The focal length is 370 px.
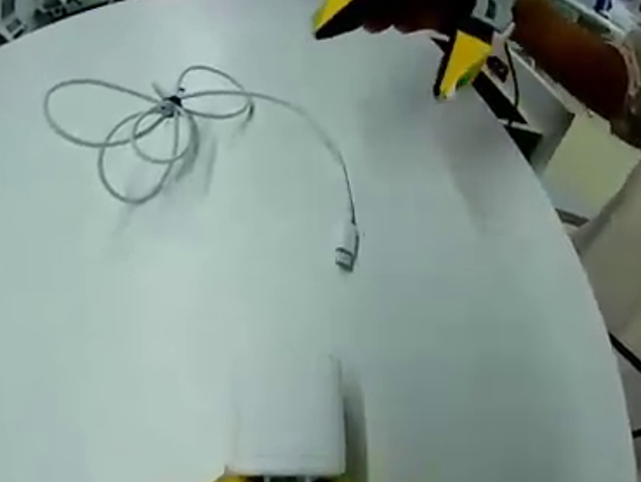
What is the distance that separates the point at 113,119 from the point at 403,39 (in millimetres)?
317

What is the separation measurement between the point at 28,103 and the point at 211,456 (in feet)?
1.32

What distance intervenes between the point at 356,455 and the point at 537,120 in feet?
1.76

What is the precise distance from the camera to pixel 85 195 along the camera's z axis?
19.7cm

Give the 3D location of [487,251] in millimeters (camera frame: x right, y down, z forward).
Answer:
(92, 3, 188)

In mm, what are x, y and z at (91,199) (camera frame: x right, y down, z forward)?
(-140, -31, 195)

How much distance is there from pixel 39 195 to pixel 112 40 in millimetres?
306

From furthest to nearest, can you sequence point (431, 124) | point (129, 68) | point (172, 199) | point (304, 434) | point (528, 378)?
point (129, 68)
point (431, 124)
point (172, 199)
point (528, 378)
point (304, 434)

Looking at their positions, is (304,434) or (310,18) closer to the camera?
(304,434)

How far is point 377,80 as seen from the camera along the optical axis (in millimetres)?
294

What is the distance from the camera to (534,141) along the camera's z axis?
471 mm

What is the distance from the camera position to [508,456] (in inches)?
4.82

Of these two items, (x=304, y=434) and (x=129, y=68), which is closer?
(x=304, y=434)

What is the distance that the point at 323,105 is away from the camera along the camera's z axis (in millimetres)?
261

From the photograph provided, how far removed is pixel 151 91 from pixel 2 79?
1.157 ft

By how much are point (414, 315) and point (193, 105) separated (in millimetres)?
219

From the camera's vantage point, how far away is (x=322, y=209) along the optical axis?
0.642 ft

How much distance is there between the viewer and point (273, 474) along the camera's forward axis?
0.09 m

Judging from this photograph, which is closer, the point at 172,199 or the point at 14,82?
the point at 172,199

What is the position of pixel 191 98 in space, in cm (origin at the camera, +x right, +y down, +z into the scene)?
(-9.8, -11.7, 26.5)

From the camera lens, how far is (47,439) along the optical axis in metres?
0.11

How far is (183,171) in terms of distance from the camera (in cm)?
21.0

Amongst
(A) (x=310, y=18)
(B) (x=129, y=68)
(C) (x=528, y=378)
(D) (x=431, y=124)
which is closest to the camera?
(C) (x=528, y=378)
